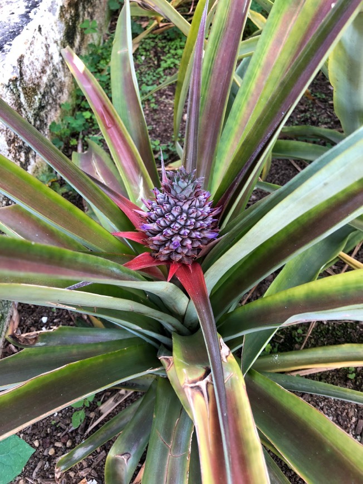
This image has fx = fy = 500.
Question: Could you estimate how far the long strap-shaped leaf at (112, 131) is from the camera?
Answer: The depth is 22.6 inches.

Question: Which is more close to camera, the reddish leaf at (210, 340) or the small green weed at (81, 412)?
Answer: The reddish leaf is closest.

